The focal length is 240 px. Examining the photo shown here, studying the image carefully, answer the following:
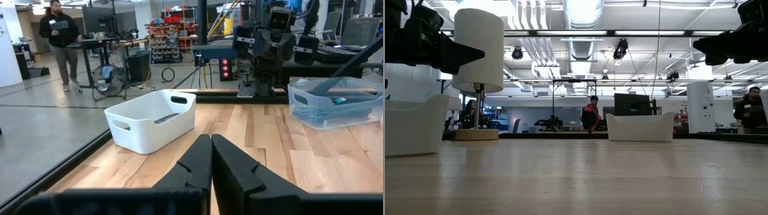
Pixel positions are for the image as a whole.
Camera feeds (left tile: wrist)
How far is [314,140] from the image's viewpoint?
40.1 centimetres

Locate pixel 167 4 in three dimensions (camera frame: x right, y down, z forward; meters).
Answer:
(-0.405, -1.766, 4.029)

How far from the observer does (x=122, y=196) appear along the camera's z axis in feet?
0.12

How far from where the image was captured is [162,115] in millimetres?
516

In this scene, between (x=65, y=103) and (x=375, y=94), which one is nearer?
(x=375, y=94)

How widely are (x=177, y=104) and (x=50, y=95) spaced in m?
3.17

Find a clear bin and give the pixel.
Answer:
(338,99)

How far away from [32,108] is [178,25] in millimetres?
2415

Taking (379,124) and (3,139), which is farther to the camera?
(3,139)

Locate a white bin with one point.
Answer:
[151, 117]

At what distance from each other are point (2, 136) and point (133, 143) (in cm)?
246.0

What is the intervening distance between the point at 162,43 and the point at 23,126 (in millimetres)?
2358

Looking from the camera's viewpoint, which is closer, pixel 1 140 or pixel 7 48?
pixel 1 140

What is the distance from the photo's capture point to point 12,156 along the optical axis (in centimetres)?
187.7

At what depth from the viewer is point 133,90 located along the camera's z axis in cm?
305.8

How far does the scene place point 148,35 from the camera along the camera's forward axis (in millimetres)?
3951

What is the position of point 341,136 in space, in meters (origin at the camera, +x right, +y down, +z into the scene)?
(0.257, 0.050, 0.408)

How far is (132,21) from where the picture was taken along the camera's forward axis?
3.96 metres

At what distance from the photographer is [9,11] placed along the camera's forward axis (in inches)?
152.61
